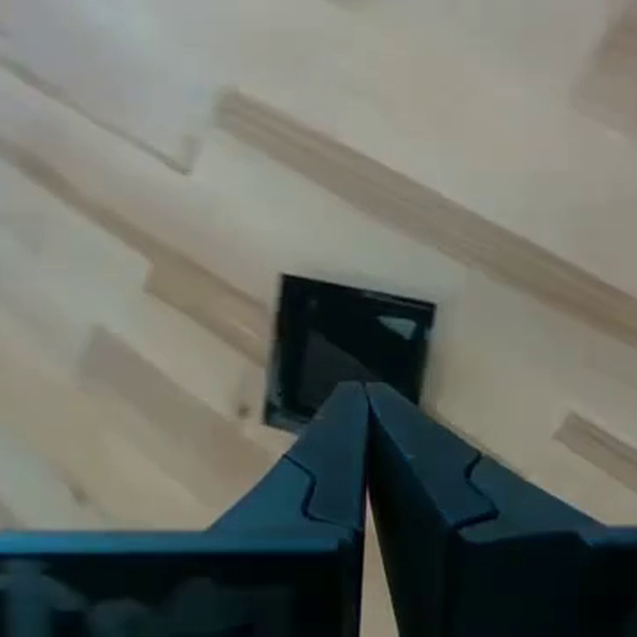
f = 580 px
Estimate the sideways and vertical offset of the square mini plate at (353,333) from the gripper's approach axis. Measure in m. right 0.002 m / down 0.031 m
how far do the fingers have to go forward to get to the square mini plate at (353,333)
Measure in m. ~0.114 m
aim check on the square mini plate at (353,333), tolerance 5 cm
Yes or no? yes
